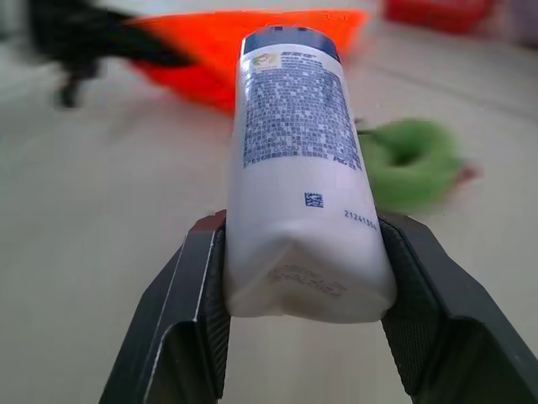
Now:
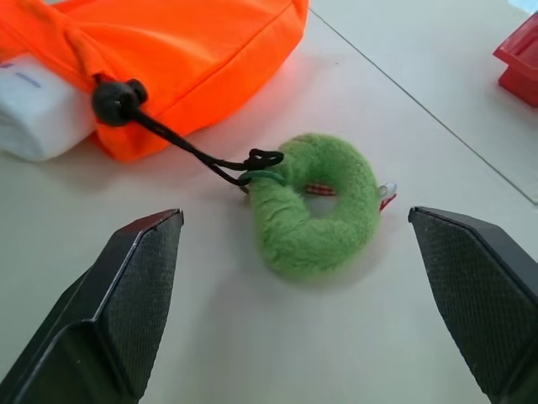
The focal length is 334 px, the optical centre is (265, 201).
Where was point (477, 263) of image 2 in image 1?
on the gripper
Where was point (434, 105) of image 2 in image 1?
hidden
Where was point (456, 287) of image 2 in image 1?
on the gripper
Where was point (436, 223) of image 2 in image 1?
on the gripper
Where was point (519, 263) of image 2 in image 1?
on the gripper
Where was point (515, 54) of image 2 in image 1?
out of view
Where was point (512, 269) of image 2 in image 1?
on the gripper
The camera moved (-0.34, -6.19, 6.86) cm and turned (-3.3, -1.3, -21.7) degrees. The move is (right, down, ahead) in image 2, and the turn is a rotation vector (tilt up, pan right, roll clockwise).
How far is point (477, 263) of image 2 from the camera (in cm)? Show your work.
Match in image 1: it moves with the camera, so can't triangulate
Estimated depth ≈ 7.0 cm
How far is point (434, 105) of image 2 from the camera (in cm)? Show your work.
Match in image 1: hidden, so can't triangulate
Estimated depth ≈ 25.5 cm
